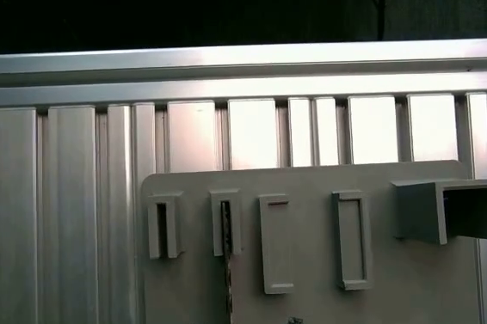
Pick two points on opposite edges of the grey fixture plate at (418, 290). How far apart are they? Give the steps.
Physical size ≈ 21.0 cm
Opposite edges: (145, 285), (476, 269)
Size in pixels = √((476 − 145)² + (285 − 269)²) = 331 px
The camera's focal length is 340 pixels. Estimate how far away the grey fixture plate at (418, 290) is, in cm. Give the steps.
Depth = focal length × physical size ÷ size in pixels = 340 × 21.0 ÷ 331 = 21.6 cm
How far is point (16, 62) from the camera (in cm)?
22.2
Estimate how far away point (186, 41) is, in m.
1.02
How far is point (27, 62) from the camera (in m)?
0.22
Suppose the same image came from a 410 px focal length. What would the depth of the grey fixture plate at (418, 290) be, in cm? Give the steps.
Depth = focal length × physical size ÷ size in pixels = 410 × 21.0 ÷ 331 = 26.0 cm
